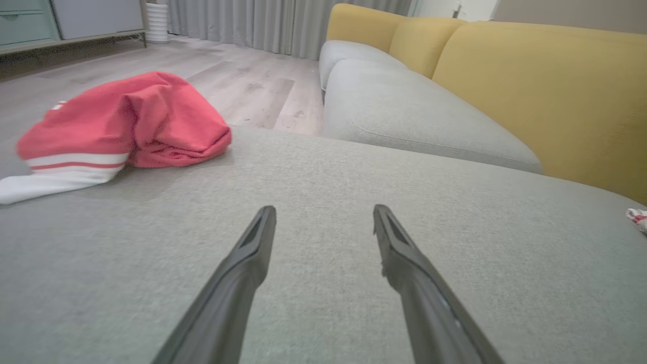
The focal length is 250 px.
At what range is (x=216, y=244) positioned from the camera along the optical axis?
18.9cm

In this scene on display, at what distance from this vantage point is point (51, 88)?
1.240 meters

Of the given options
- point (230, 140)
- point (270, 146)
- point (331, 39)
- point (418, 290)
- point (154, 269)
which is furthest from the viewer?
point (331, 39)

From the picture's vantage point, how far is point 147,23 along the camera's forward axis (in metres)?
2.267

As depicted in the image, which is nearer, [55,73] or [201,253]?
[201,253]

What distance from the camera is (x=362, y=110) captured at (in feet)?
2.156

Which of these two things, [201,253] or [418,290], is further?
[201,253]

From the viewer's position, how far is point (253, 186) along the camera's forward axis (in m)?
0.253

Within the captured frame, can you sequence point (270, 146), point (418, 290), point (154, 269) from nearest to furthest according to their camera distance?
point (418, 290), point (154, 269), point (270, 146)

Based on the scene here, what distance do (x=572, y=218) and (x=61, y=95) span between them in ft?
6.516

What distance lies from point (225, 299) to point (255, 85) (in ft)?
6.831

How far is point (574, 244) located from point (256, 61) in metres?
2.956

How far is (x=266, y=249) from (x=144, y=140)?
206mm

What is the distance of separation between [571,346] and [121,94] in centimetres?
44.6

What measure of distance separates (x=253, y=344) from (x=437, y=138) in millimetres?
597

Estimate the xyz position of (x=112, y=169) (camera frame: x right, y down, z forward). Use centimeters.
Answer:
(-19.0, -2.1, 21.6)

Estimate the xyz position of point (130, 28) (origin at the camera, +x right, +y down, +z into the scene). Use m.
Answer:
(-1.688, -1.435, 2.053)

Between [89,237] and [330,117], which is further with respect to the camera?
[330,117]

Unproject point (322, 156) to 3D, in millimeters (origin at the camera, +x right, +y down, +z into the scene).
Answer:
(-2, -49, 335)

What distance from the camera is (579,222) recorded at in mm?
304

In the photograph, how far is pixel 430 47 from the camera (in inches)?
59.55

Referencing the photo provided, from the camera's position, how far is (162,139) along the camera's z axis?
0.765 feet

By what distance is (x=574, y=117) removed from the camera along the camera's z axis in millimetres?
621
